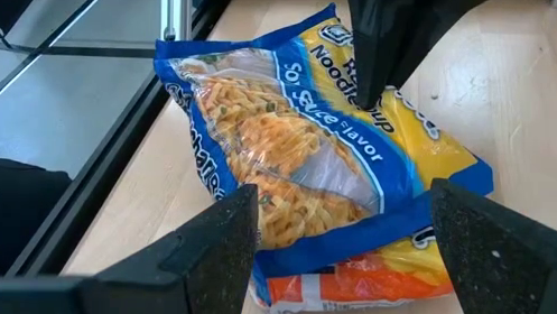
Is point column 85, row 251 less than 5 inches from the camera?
No.
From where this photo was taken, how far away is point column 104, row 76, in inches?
65.2 inches.
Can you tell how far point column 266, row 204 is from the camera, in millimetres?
136 millimetres.
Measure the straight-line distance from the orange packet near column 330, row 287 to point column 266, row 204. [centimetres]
4.2 centimetres.
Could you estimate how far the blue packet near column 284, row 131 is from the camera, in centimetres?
14.7 centimetres.
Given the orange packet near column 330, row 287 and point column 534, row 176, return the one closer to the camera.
The orange packet near column 330, row 287.
